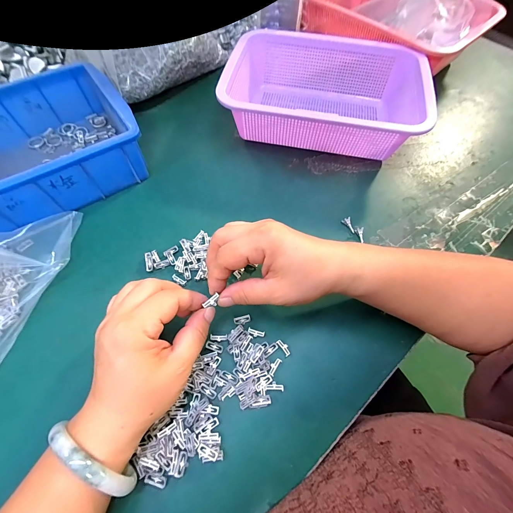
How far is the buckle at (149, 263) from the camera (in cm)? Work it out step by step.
Opposite edges: (147, 252), (149, 272)
True size: about 2.2 cm
Size in pixels = sqrt((149 - 147)^2 + (272 - 252)^2) = 20 px
Focal length: about 270 px
Distance from the camera = focal length * true size / size in pixels = 270 * 2.2 / 20 = 29.7 cm
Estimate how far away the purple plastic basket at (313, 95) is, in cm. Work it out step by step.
Opposite edges: (218, 80), (437, 111)
True size: about 31.7 cm
Size in pixels = sqrt((437 - 218)^2 + (111 - 80)^2) = 221 px
Distance from the camera = focal length * true size / size in pixels = 270 * 31.7 / 221 = 38.7 cm
